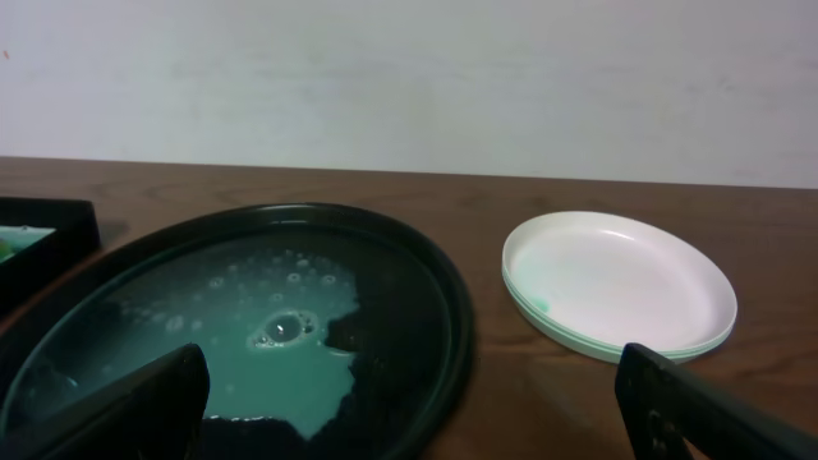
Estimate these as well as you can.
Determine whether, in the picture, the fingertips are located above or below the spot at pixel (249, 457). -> Above.
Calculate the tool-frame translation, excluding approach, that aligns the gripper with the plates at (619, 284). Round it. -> Right by 20cm; down by 13cm.
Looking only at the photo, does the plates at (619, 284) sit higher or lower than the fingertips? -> Higher.
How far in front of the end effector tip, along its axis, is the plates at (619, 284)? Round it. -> 25cm.
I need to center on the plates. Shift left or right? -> Right.
